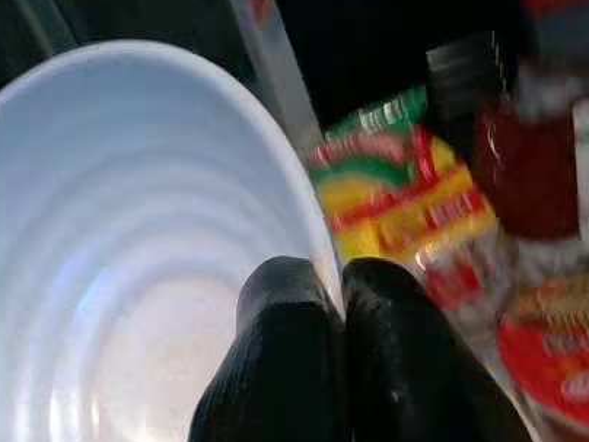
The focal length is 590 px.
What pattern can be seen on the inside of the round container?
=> Concentric rings
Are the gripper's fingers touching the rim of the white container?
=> Yes
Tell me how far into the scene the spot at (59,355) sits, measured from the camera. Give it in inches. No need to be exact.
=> 7
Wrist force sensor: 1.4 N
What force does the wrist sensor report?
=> 1.4 N
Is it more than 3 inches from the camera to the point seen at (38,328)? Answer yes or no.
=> yes
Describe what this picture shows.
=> Two dark gripper fingers hold the rim of a round white container, with blurry, colorful packages beside it.
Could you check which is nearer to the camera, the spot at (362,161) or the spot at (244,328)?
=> spot at (244,328)
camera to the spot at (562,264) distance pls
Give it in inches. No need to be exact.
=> 12
